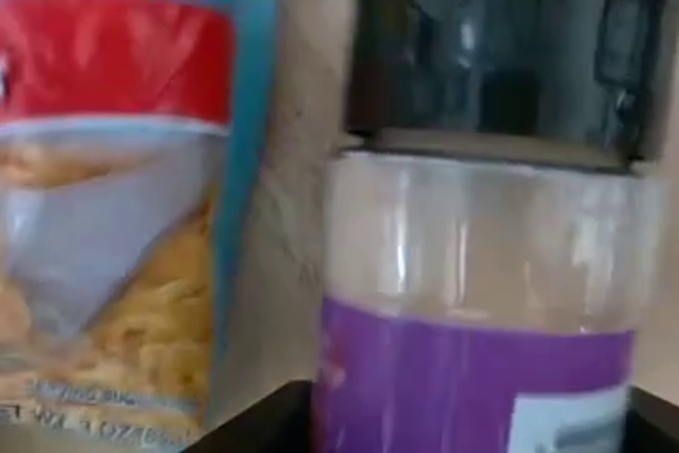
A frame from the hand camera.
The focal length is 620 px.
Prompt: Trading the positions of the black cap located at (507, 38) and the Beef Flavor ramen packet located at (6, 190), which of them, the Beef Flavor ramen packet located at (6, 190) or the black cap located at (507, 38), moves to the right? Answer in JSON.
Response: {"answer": "the Beef Flavor ramen packet"}

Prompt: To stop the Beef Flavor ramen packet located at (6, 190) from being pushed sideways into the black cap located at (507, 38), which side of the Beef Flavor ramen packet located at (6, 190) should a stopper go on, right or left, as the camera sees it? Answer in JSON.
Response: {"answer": "right"}

